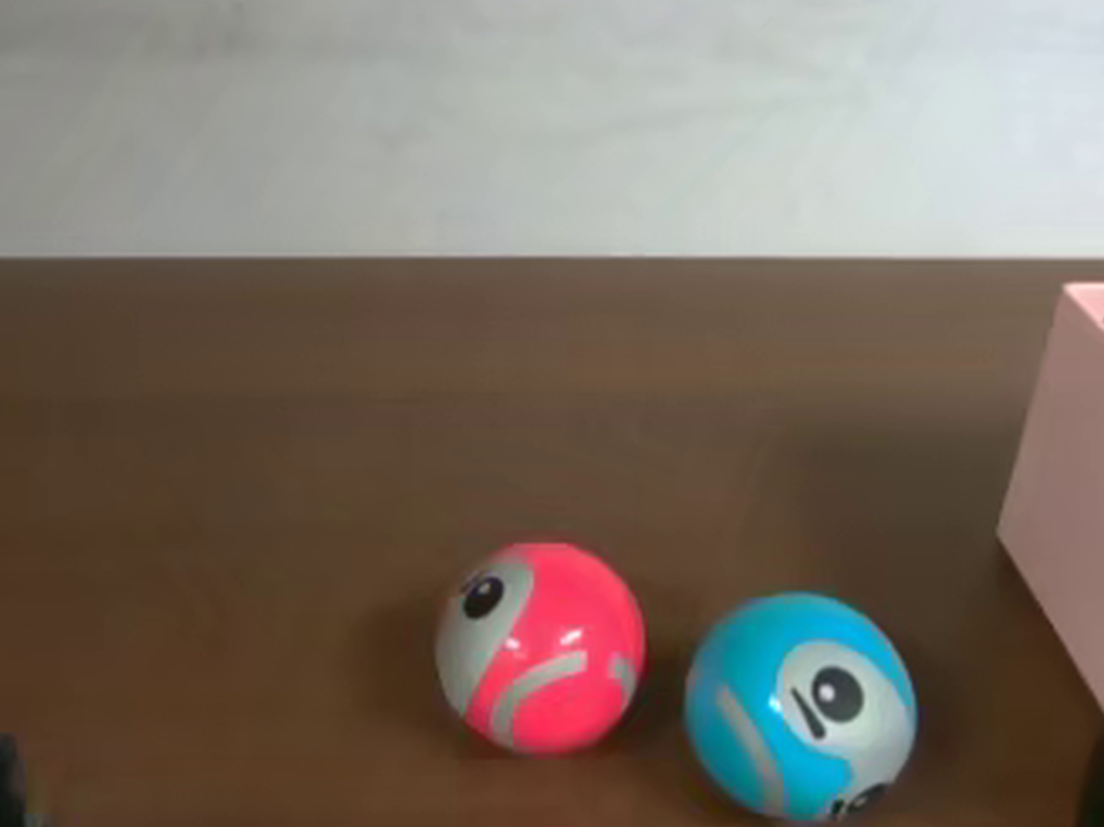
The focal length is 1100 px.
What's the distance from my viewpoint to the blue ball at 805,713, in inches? 10.5 in.
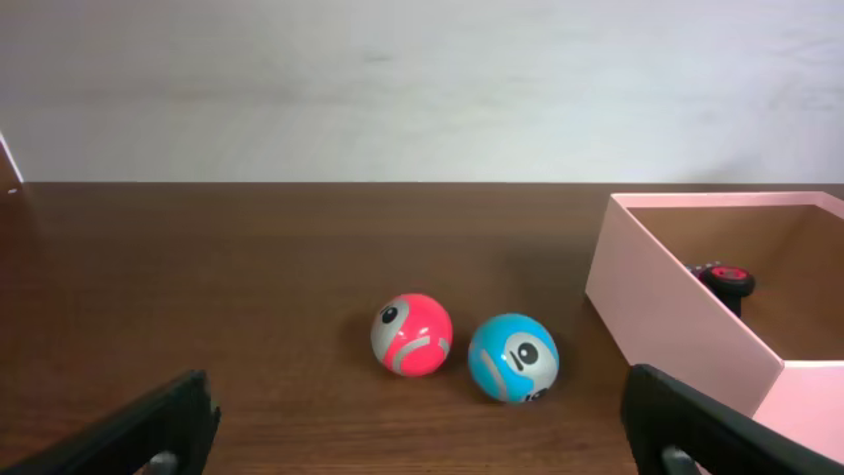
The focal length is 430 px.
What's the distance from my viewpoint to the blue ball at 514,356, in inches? 10.5 in.
